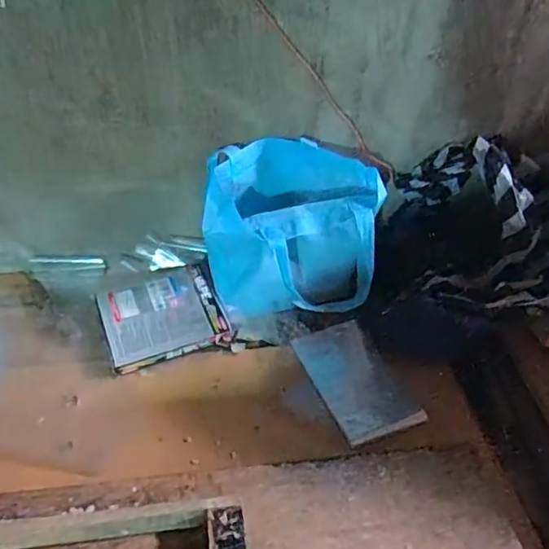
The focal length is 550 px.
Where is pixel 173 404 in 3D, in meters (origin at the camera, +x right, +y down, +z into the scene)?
(-0.132, 0.171, 0.722)

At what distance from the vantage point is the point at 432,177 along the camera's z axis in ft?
2.606

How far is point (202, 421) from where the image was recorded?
0.703 metres

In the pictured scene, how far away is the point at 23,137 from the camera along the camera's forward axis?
719 millimetres

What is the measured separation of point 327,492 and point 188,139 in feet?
1.586

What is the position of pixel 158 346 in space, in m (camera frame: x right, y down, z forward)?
(-0.158, 0.098, 0.749)

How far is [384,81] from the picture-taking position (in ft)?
2.383

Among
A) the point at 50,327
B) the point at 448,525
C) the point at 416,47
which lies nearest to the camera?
the point at 448,525

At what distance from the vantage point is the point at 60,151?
0.742 m

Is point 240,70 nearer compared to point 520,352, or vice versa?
point 240,70

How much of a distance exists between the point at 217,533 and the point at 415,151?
579mm

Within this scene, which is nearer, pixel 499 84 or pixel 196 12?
pixel 196 12

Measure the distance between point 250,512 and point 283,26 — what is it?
55.0 cm

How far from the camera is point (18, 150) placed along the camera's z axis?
0.730 meters

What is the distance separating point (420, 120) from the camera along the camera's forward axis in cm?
77.7

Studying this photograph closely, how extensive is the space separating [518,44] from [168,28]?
0.448 metres

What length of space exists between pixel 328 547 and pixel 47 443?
356mm

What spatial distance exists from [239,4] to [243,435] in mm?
514

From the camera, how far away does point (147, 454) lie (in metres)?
0.660

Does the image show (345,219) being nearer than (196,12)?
No

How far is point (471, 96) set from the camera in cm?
75.7

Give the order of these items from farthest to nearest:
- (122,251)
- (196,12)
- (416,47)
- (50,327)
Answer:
(122,251), (50,327), (416,47), (196,12)

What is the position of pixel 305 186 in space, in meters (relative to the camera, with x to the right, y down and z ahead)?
(0.044, -0.124, 0.775)
